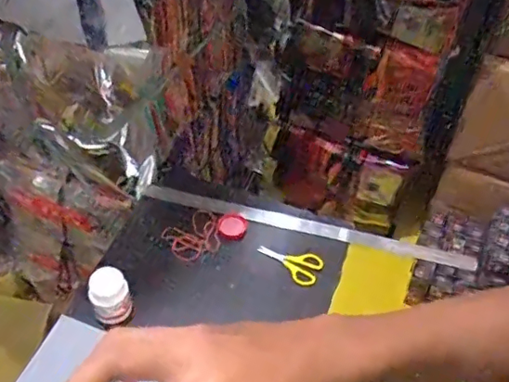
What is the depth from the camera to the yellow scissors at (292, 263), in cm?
94.9
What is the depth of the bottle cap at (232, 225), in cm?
99.2
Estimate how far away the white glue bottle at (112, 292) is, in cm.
83.1
